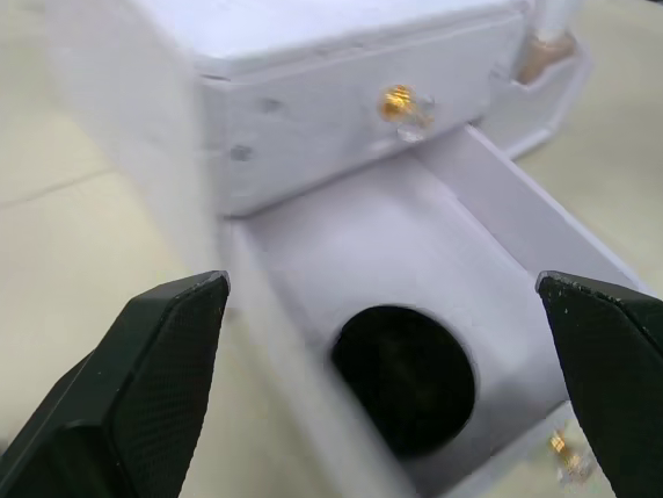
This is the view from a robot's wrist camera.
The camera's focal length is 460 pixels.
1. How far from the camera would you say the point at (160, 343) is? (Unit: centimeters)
6.7 cm
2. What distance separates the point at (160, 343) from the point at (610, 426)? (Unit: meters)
0.073 m
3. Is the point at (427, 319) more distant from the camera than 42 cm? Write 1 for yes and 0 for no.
0
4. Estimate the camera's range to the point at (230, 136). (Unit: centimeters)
14.1 cm
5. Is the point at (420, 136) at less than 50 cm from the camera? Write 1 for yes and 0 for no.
1
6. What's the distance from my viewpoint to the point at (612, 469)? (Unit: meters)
0.072 m
